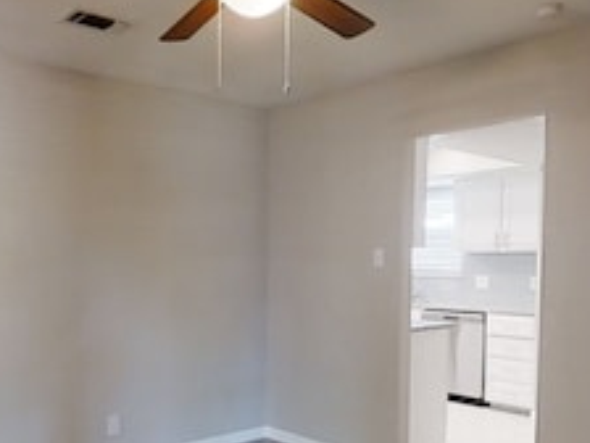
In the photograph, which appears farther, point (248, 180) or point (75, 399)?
point (248, 180)

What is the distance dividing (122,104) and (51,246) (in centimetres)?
105

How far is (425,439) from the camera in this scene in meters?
4.26

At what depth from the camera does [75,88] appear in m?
3.63

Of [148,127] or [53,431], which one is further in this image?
[148,127]

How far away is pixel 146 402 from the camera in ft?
12.8

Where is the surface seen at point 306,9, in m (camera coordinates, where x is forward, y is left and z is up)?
(2.28, -0.01, 0.74)

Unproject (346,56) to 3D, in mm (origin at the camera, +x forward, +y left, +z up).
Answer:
(3708, -242, 924)

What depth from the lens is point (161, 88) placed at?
13.5 ft

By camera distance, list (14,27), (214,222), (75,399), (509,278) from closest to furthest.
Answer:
1. (14,27)
2. (75,399)
3. (214,222)
4. (509,278)

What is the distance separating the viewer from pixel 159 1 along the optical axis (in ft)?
9.16

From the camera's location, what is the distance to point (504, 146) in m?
5.11

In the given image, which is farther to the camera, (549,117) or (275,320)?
(275,320)

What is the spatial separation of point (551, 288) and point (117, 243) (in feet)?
8.27

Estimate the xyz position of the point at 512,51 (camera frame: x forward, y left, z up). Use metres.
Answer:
(3.59, -1.10, 0.88)

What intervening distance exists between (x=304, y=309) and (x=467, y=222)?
8.69 ft

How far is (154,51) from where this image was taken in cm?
342

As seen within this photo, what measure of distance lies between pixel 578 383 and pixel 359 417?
1.39m

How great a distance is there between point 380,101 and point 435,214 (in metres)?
2.98

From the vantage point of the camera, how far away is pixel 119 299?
3794 millimetres

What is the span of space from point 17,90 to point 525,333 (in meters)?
4.72

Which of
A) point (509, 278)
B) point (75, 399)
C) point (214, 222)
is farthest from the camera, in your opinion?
point (509, 278)

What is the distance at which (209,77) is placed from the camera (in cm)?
397
